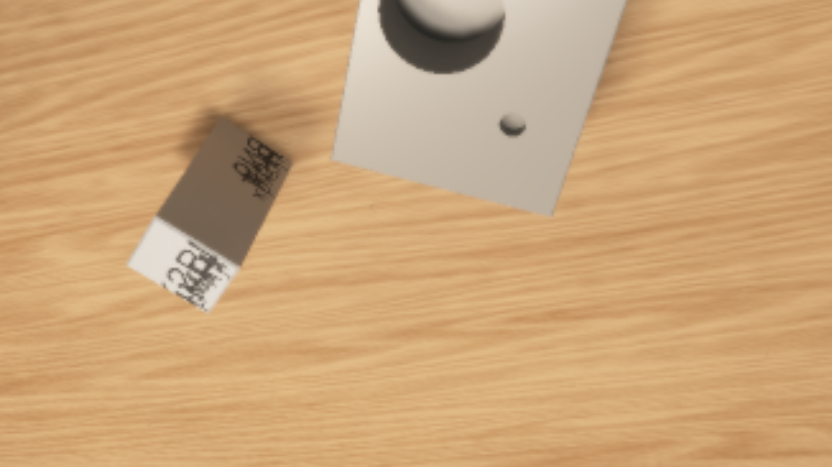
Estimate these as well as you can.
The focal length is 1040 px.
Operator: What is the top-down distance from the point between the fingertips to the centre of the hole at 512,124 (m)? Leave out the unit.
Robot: 0.025
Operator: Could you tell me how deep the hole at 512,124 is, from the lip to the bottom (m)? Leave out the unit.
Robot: 0.005
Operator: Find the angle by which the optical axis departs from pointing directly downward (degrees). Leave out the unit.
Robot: 34
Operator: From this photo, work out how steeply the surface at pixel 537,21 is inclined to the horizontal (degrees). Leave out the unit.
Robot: 0
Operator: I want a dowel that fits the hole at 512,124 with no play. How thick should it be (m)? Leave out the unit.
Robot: 0.007
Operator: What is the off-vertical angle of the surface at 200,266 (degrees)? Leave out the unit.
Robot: 89
